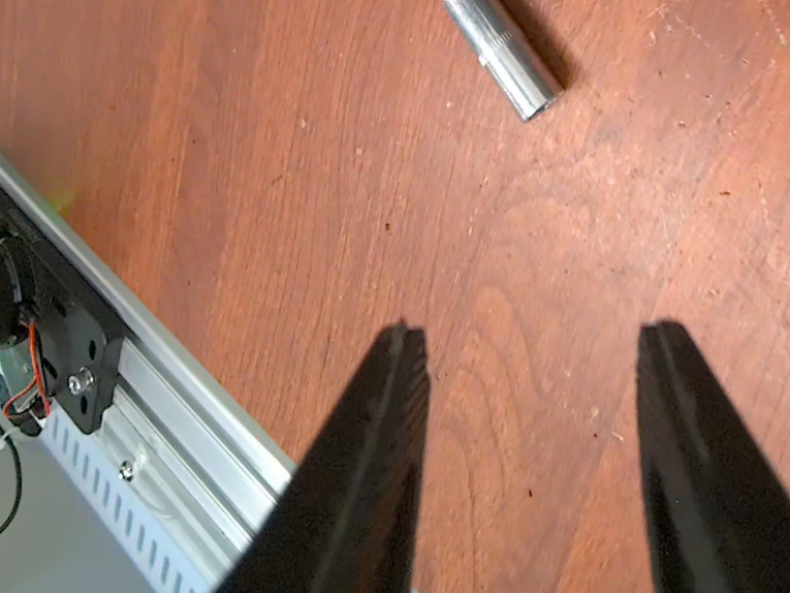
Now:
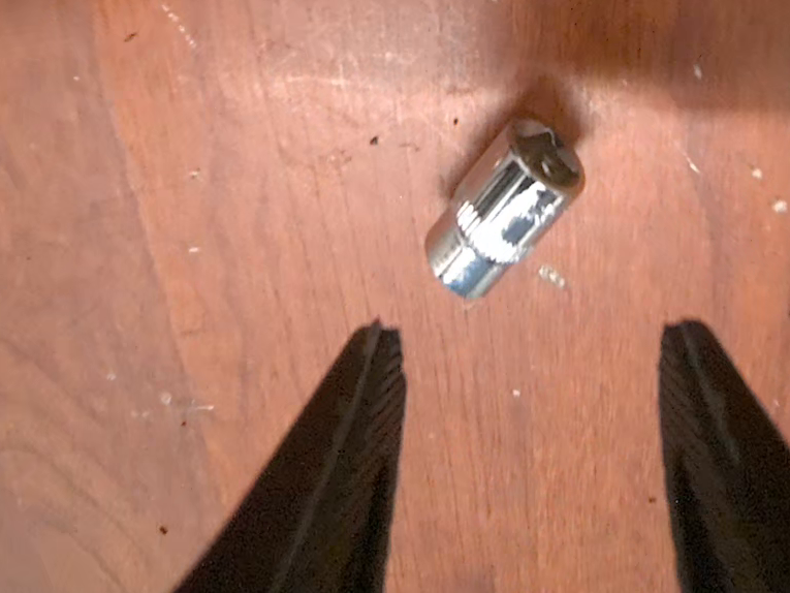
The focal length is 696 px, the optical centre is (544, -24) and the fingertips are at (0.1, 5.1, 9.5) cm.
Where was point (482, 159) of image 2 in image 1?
out of view
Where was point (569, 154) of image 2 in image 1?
out of view
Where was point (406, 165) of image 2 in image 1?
out of view
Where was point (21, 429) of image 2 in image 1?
[483, 363]
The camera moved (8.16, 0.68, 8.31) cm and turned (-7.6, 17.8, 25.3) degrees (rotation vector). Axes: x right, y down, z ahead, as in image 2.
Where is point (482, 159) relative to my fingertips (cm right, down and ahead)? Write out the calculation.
Same point in image 1: out of view, so can't triangulate
Estimated depth ≈ 12.3 cm
Right of the camera ≈ -1.1 cm
Down from the camera ≈ 3.0 cm
From the fingertips = (right, down, depth) - fingertips = (-1.1, 3.0, 12.3) - (0.1, 5.1, 9.5) = (-1.2, -2.1, 2.8) cm
Between the fingers? no
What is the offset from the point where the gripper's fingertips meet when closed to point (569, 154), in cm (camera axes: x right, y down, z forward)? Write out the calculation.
Same point in image 1: out of view, so can't triangulate
Estimated depth ≈ 12.4 cm
Right of the camera ≈ 0.4 cm
Down from the camera ≈ 3.0 cm
From the fingertips = (right, down, depth) - fingertips = (0.4, 3.0, 12.4) - (0.1, 5.1, 9.5) = (0.3, -2.1, 2.9) cm
Between the fingers? no
